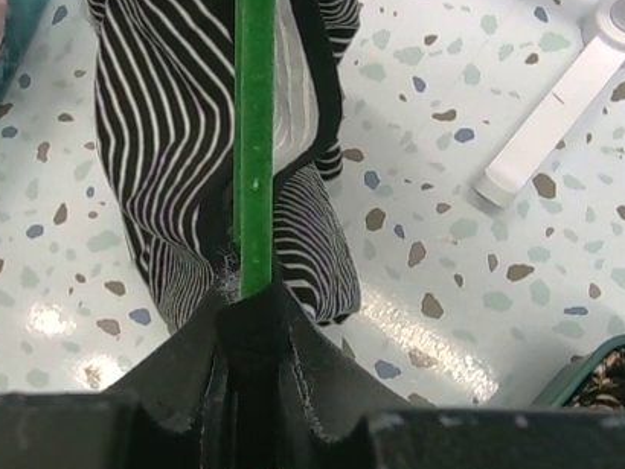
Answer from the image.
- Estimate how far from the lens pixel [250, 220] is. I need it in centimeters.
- 9.8 centimeters
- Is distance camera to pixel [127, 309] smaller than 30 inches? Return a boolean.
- True
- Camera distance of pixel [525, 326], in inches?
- 17.5 inches
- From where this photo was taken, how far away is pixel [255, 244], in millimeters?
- 99 millimeters
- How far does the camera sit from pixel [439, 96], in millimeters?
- 495 millimeters
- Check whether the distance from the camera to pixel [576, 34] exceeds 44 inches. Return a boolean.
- False
